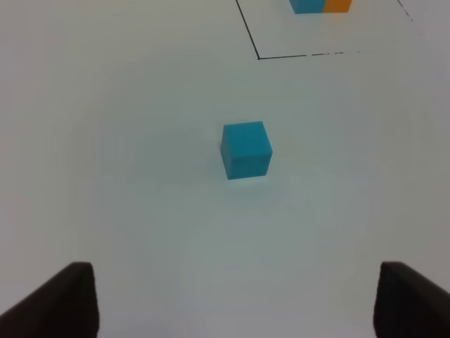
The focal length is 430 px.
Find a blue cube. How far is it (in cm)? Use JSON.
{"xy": [246, 149], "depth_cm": 36.6}
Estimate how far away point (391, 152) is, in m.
0.437
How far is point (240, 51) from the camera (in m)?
0.504
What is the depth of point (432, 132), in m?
0.460
